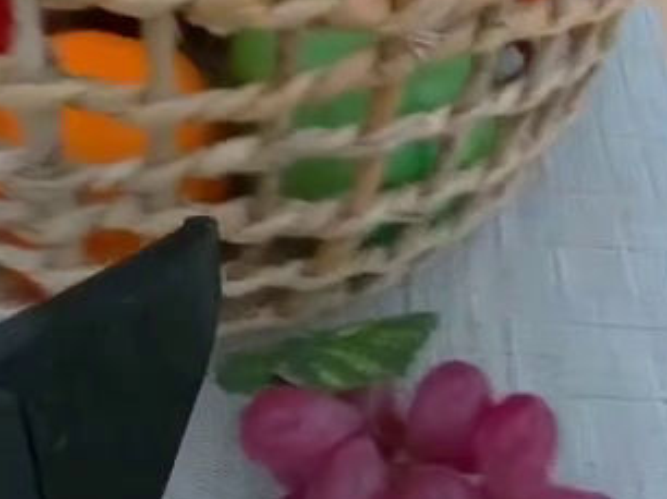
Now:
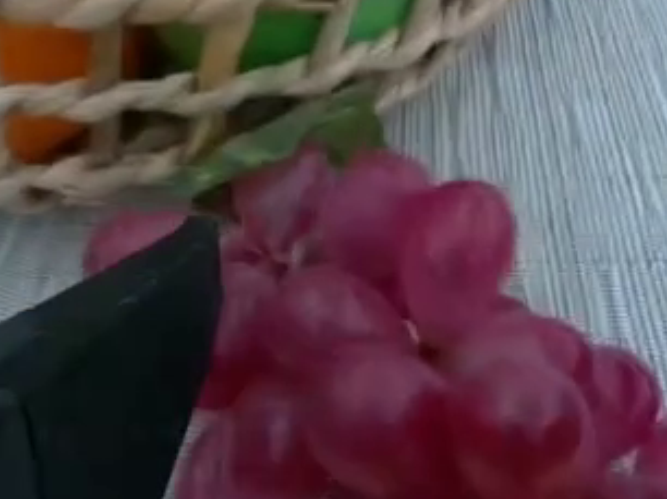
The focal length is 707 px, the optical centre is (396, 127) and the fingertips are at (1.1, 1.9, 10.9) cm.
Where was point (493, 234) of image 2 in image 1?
[547, 437]
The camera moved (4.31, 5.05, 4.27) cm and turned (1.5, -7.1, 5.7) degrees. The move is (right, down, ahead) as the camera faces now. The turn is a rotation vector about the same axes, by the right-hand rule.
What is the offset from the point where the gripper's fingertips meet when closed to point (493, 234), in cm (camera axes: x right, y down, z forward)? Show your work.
Same point in image 1: (547, 437)
Lens distortion: small
With the camera's turn undone = (547, 437) rotated by (-1.5, 7.1, -5.7) degrees = (677, 450)
Shift in y = 450 − 234 = 216 px
Pixels from centre = 450 − 127 = 323 px
Depth = (focal length × move down − pixels from centre × move ahead) / shift = (707 × 5.05 − 323 × 4.27) / 216 = (3570.35 − 1379.21) / 216 = 2191.14 / 216 = 10.1 cm
Right of the camera = (x − centre x) × depth / focal length = (493 − 396) × 10.1 / 707 = 1.4 cm
Down from the camera = (y − centre y) × depth / focal length = (234 − 127) × 10.1 / 707 = 1.5 cm
From the fingertips = (right, down, depth) − fingertips = (1.4, 1.5, 10.1) − (1.1, 1.9, 10.9) = (0.3, -0.4, -0.8) cm
Would the fingertips close on that exact spot? yes
